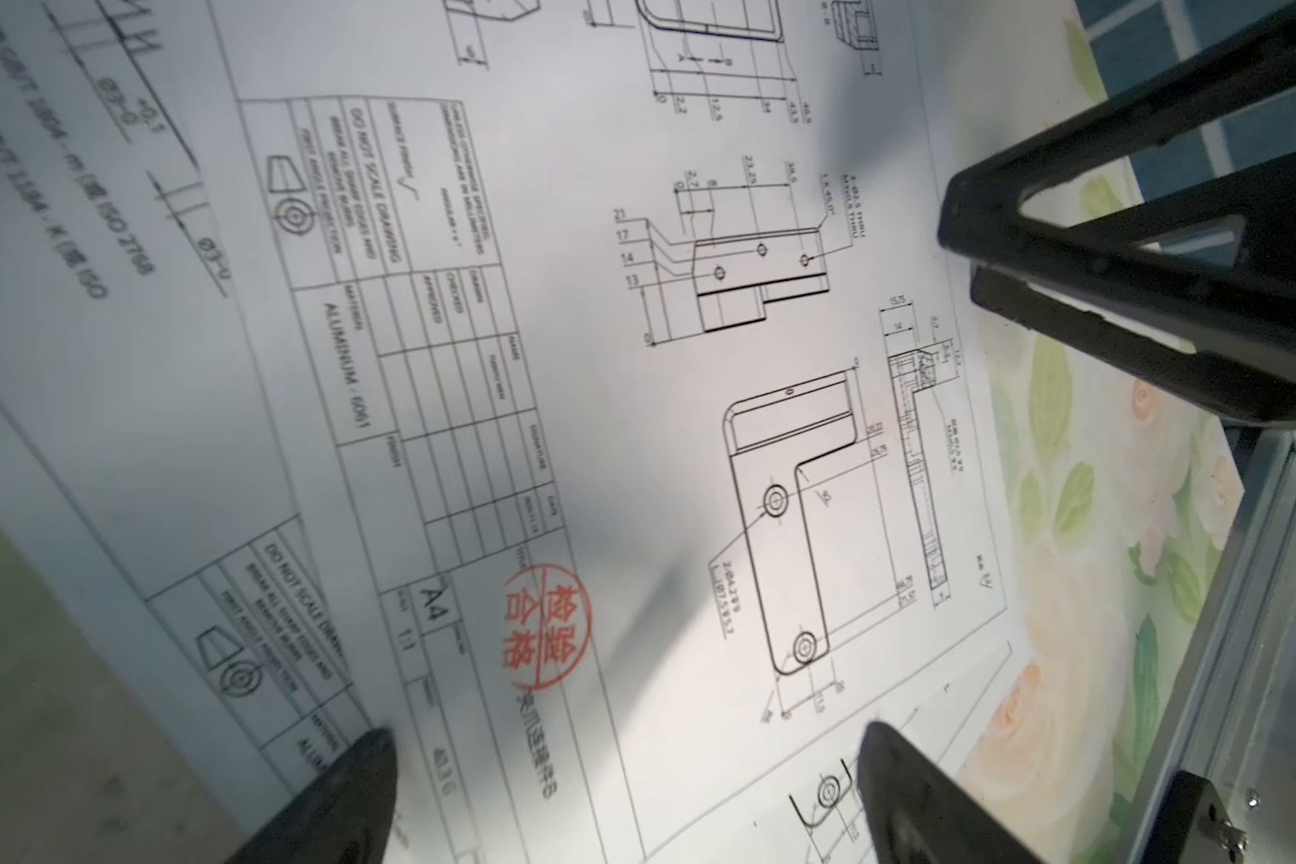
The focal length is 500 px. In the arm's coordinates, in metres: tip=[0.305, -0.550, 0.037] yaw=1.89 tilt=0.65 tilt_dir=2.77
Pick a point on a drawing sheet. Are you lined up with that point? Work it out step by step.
Drawing sheet: pixel (610, 322)
Going straight down, the gripper lands at: (581, 699)
Gap right in the image ≈ 0.006 m
Gap up in the image ≈ 0.079 m
Image right, in the arm's axes = (cos(yaw), sin(yaw)) = (cos(1.89), sin(1.89)) = (-0.314, 0.949)
Image up, in the arm's axes = (-sin(yaw), cos(yaw)) = (-0.949, -0.314)
Move = gap right · image right + gap up · image up = 0.006 · (-0.314, 0.949) + 0.079 · (-0.949, -0.314) = (-0.077, -0.019) m
Target = tip + move = (0.305, -0.550) + (-0.077, -0.019) = (0.228, -0.569) m
Distance to move = √((-0.077)² + (-0.019)²) = 0.079 m
Lined up (within 0.02 m)? 0.079 ≥ 0.02, so no
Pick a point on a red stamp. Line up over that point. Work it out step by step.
Red stamp: pixel (545, 596)
Going straight down, the gripper lands at: (581, 699)
Gap right in the image ≈ -0.008 m
Gap up in the image ≈ 0.023 m
Image right, in the arm's axes = (cos(yaw), sin(yaw)) = (cos(1.89), sin(1.89)) = (-0.314, 0.949)
Image up, in the arm's axes = (-sin(yaw), cos(yaw)) = (-0.949, -0.314)
Move = gap right · image right + gap up · image up = -0.008 · (-0.314, 0.949) + 0.023 · (-0.949, -0.314) = (-0.019, -0.015) m
Target = tip + move = (0.305, -0.550) + (-0.019, -0.015) = (0.286, -0.565) m
Distance to move = √((-0.019)² + (-0.015)²) = 0.024 m
Already lined up (within 0.02 m)? 0.024 ≥ 0.02, so no
